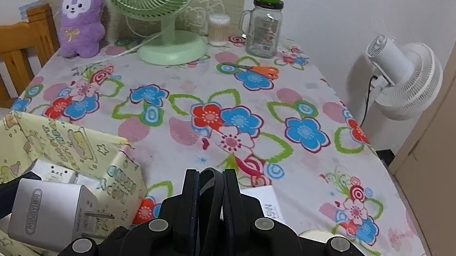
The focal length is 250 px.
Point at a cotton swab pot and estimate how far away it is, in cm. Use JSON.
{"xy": [219, 30], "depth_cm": 59.7}
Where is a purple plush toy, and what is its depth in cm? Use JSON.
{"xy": [80, 18], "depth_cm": 51.0}
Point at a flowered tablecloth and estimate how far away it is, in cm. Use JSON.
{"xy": [251, 121], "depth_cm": 40.0}
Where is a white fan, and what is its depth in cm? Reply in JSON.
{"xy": [406, 78], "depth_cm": 57.1}
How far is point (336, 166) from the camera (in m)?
0.329
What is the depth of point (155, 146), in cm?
34.9
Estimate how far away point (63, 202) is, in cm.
10.3
